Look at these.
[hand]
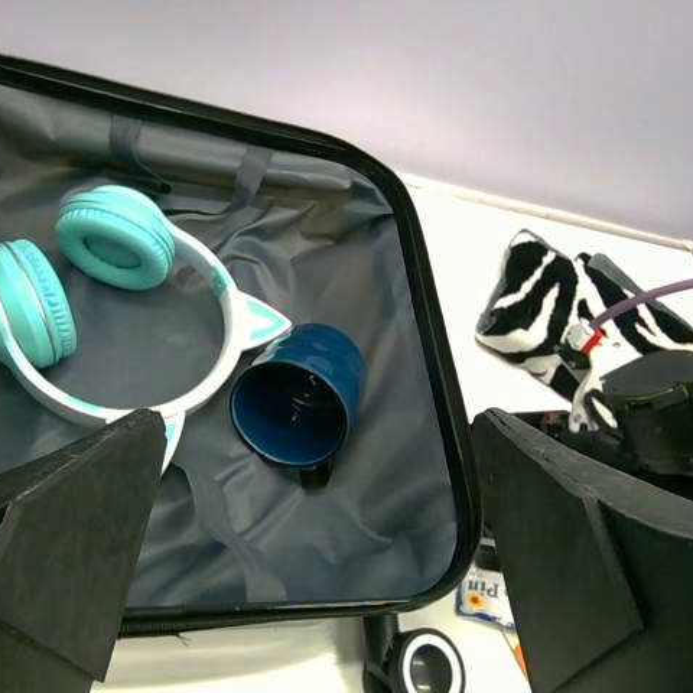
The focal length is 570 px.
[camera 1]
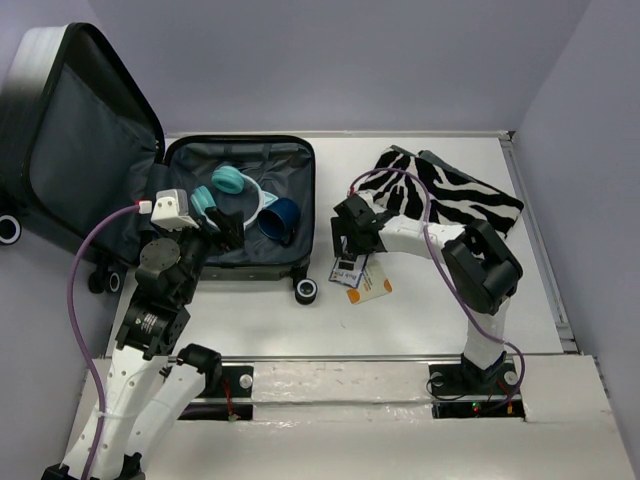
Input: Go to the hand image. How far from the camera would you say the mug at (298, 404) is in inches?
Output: 18.7in
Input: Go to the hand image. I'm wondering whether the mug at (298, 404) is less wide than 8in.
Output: yes
